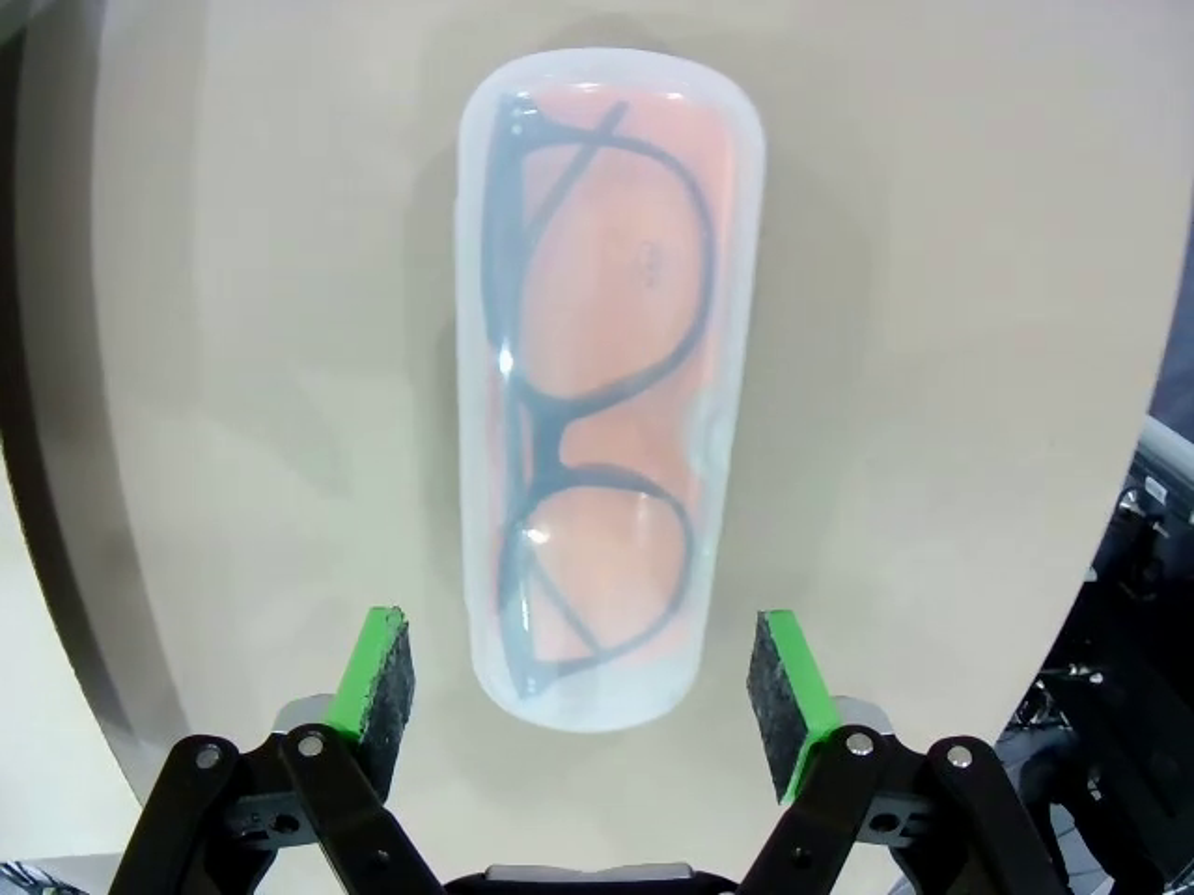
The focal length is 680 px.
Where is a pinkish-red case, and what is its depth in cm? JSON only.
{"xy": [601, 373], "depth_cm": 14.9}
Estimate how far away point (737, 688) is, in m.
0.208
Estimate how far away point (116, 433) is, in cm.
17.1
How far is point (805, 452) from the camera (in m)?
0.174
